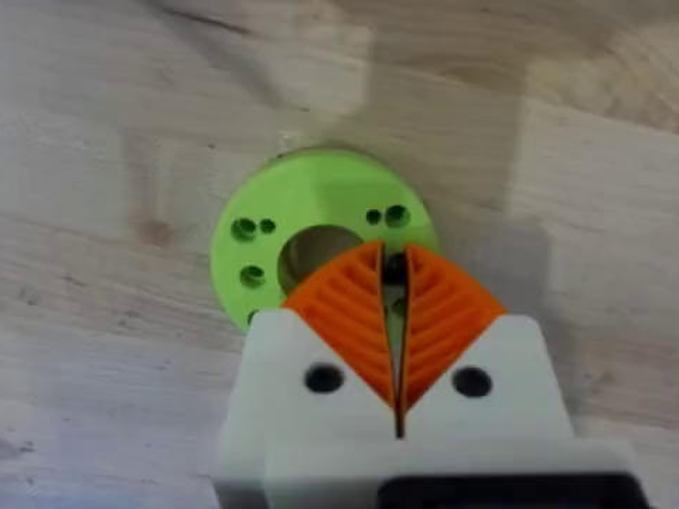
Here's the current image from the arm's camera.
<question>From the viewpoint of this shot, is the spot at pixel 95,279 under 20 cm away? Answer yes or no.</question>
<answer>No.</answer>
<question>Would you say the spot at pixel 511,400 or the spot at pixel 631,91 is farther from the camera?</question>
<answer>The spot at pixel 631,91.</answer>
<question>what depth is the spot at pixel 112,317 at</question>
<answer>24.3 cm.</answer>
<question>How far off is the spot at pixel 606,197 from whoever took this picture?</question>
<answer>21.7 cm.</answer>
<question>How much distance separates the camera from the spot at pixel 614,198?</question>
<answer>21.7 cm.</answer>
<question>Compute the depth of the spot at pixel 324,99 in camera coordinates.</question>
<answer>20.7 cm.</answer>
